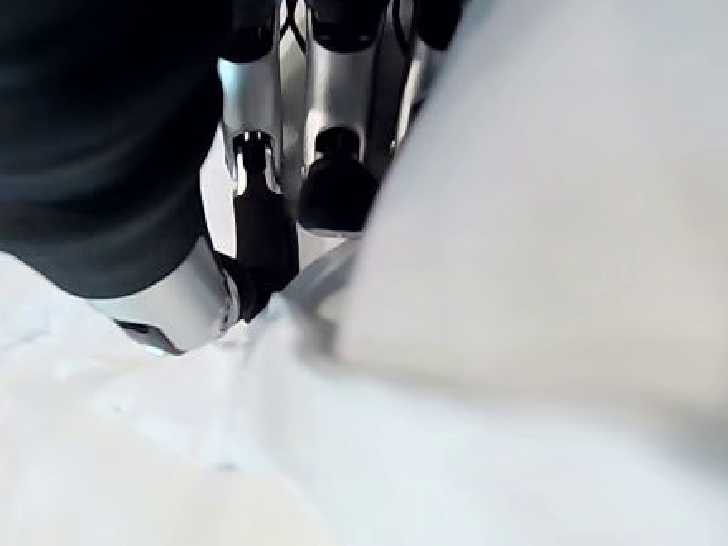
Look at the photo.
**what is distance of the point at (687,363) to the camera
[cm] Tell me briefly.**
7.2 centimeters or so.

**how far away is the point at (515,311) from the camera in this shot
[cm] Tell me briefly.**
It's roughly 8.2 centimeters from the lens.

**Estimate the camera's range to the point at (459,47). [cm] Tell me briefly.**
8.5 centimeters from the camera.

**Along the viewing direction, how far away is the point at (427,83)? [cm] Tell me briefly.**
It's roughly 10.5 centimeters from the lens.

